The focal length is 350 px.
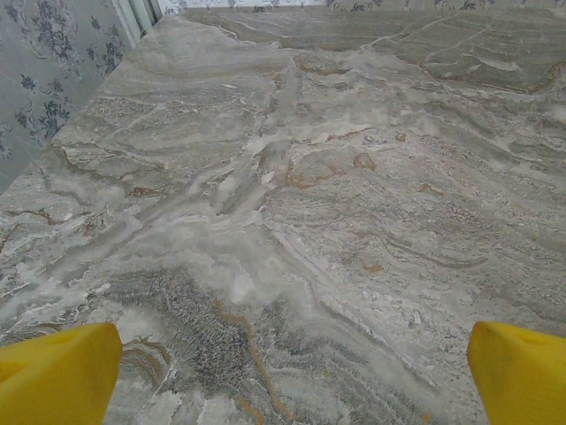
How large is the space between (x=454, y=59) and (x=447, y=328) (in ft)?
0.752

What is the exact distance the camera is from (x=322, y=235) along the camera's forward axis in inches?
7.33

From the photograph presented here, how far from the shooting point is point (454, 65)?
27.6 centimetres

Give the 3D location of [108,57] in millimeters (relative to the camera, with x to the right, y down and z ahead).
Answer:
(-205, -177, 393)

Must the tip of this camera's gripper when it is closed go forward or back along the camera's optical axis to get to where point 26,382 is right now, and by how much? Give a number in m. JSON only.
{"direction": "back", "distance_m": 0.029}

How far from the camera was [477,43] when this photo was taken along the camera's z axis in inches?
11.54

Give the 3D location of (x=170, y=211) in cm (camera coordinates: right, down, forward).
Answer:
(-7.0, -0.1, 20.6)

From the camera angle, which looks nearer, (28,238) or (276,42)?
(28,238)

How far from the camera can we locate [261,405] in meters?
0.138

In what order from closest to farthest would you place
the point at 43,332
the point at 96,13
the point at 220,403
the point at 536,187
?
the point at 220,403 → the point at 43,332 → the point at 536,187 → the point at 96,13

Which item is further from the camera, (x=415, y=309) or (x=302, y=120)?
(x=302, y=120)

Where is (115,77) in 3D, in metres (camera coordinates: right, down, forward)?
(-0.156, -0.123, 0.313)

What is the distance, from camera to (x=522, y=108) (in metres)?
0.236

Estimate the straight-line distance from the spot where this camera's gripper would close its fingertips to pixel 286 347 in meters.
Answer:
0.063

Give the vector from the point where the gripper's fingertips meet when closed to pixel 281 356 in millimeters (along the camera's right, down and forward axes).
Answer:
(-4, 26, 56)

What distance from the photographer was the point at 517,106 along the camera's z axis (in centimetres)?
23.7

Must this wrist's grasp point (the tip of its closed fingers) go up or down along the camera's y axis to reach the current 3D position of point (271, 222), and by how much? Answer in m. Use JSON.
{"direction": "up", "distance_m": 0.030}

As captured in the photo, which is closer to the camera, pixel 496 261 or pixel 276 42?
pixel 496 261

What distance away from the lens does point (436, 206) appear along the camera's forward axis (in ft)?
0.626

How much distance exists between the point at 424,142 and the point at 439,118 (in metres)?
0.029

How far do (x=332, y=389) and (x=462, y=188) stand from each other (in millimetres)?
132

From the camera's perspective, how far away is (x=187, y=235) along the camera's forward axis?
0.194m

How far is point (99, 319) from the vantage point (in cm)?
16.7

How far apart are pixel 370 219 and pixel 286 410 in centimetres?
10.3

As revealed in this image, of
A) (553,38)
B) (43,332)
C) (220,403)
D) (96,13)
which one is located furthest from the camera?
(96,13)

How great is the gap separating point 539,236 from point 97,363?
0.197 metres

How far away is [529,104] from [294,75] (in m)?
0.174
